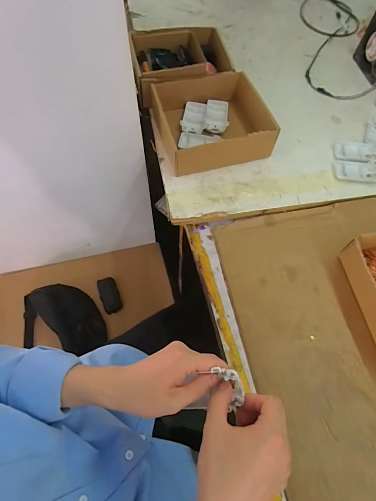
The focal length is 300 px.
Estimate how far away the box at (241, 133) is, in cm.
60.3
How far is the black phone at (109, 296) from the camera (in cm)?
90.6
